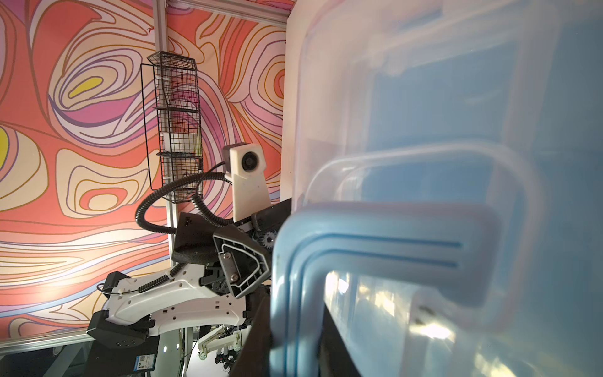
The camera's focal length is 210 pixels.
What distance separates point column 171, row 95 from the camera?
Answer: ~26.1 in
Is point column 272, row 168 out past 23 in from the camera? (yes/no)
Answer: yes
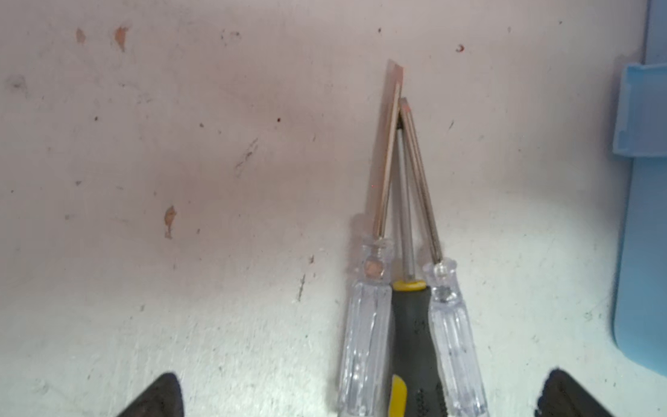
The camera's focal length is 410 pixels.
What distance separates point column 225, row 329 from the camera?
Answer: ~6.5 in
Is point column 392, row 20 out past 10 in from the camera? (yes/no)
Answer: no
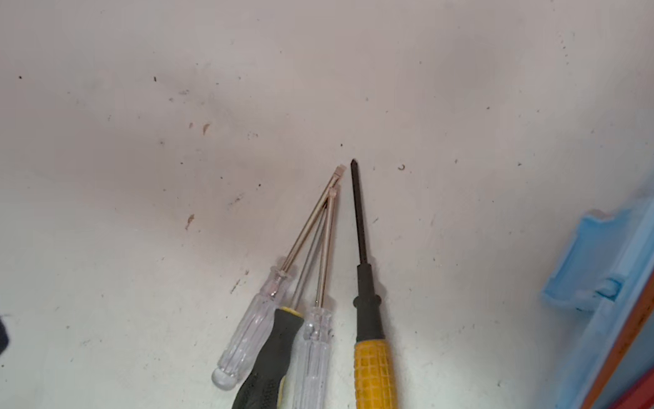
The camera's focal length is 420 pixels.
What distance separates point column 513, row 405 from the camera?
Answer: ~8.1 in
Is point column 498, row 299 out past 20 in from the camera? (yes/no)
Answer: no
